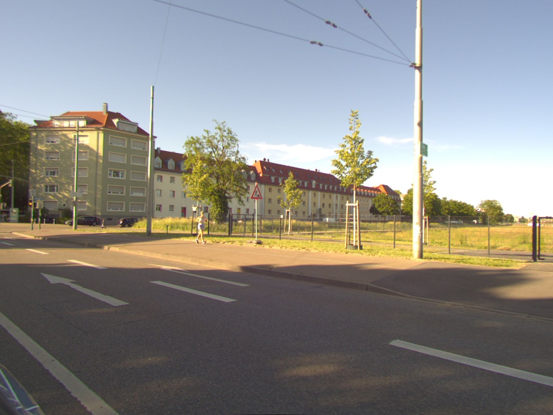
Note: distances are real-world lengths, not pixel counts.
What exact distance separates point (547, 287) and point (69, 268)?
43.9 ft

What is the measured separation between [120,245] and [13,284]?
482 inches

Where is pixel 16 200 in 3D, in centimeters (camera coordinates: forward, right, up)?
(6598, -4971, 136)

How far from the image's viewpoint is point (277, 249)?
1600 cm

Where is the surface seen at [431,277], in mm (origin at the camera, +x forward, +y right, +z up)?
(9253, 4158, -1816)

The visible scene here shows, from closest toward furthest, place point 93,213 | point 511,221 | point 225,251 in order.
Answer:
point 511,221 → point 225,251 → point 93,213

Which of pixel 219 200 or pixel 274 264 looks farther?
pixel 219 200

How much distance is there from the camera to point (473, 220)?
47.6 feet

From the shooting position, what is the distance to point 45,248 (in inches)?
795

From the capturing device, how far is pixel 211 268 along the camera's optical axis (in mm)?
11603

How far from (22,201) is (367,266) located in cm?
7663

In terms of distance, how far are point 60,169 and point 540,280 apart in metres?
70.4

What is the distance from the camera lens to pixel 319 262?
1219 cm

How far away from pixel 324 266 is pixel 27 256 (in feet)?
43.1

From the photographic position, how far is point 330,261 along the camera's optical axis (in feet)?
40.4

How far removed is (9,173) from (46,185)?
1297 cm

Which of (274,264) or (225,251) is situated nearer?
(274,264)

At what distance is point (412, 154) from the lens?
1153cm

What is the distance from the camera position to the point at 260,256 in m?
14.2

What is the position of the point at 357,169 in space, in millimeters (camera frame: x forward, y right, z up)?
(14608, 3429, 1581)

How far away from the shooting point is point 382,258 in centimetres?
1249

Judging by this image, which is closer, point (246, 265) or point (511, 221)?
point (246, 265)

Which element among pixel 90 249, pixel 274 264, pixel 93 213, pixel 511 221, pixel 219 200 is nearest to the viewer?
pixel 274 264
